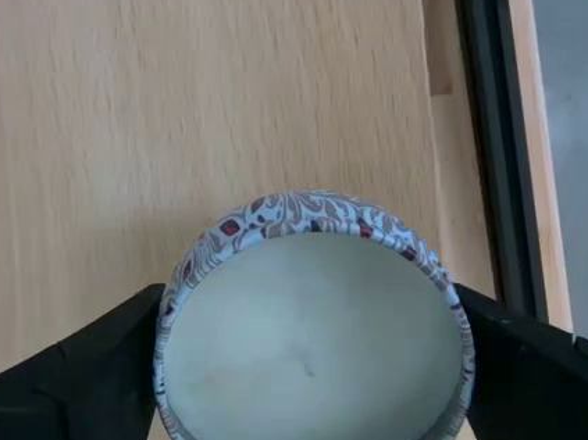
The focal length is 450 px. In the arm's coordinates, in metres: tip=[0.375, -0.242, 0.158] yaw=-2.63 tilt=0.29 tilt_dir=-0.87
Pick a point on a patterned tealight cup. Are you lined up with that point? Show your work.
Patterned tealight cup: pixel (313, 358)
Spot straight below the gripper: (312, 311)
Error right in the image: about -0.001 m
Error up in the image: about -0.005 m
Image right, in the arm's axes = (cos(yaw), sin(yaw)) = (cos(-2.63), sin(-2.63)) = (-0.872, -0.490)
Image up, in the arm's axes = (-sin(yaw), cos(yaw)) = (0.490, -0.872)
Move = error right * image right + error up * image up = -0.001 * (-0.872, -0.490) + (-0.005) * (0.490, -0.872) = (-0.002, 0.005) m
Goal = tip + move = (0.375, -0.242) + (-0.002, 0.005) = (0.373, -0.237) m
Length of the move = sqrt((-0.002)^2 + 0.005^2) = 0.005 m
Lined up (within 0.02 m)? 0.005 < 0.02, so yes
